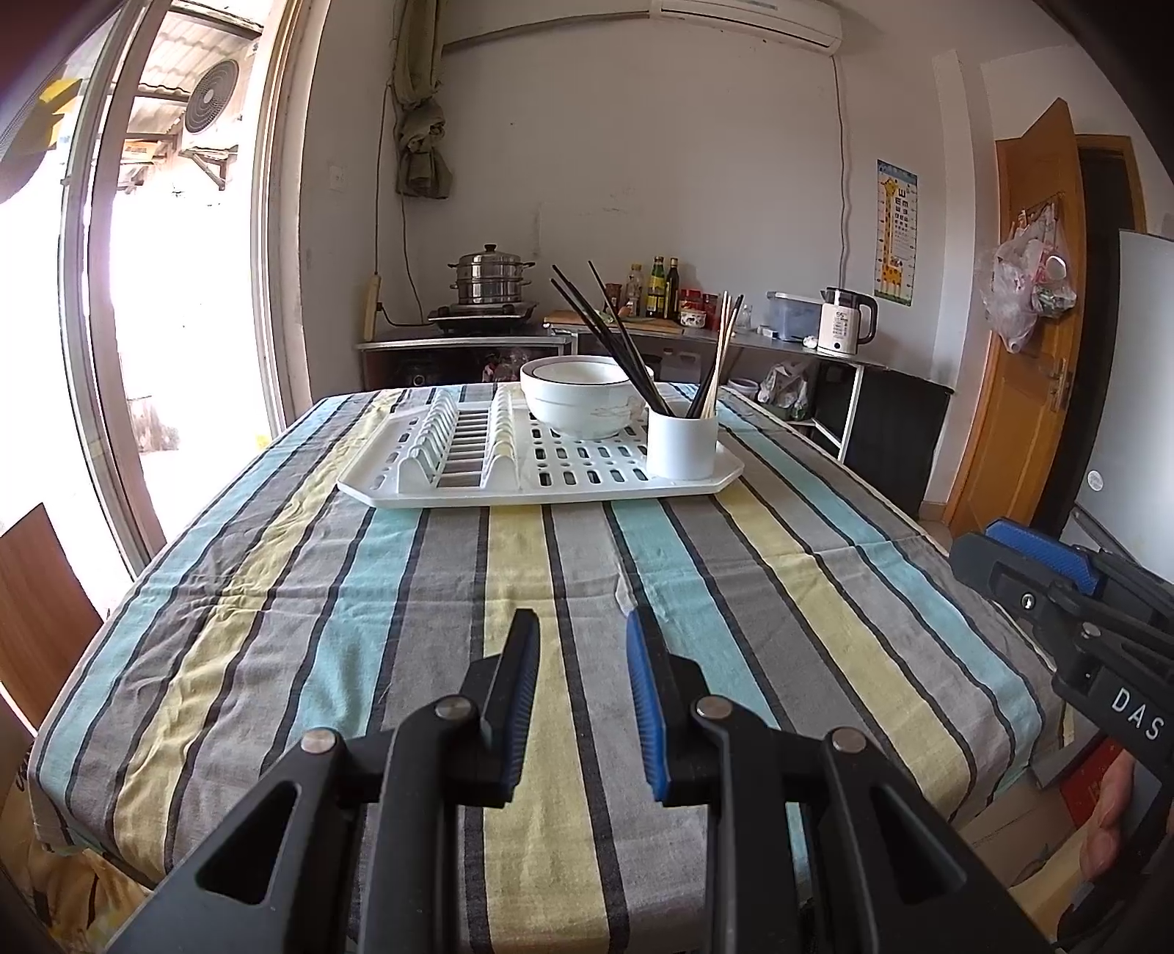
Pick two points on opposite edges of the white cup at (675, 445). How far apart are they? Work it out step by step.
Actual size ≈ 6.5 cm
Edge pixels: (647, 443), (715, 449)
Size in the image = √((715 - 647)² + (449 - 443)²) = 68 px
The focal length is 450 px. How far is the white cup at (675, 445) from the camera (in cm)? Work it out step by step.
Depth = focal length × actual size / size in the image = 450 × 6.5 / 68 = 43.0 cm
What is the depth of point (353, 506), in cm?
37.3
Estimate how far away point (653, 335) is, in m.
1.30
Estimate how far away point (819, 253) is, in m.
1.50
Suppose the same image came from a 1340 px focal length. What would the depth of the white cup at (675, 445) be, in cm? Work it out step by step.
Depth = focal length × actual size / size in the image = 1340 × 6.5 / 68 = 128.1 cm
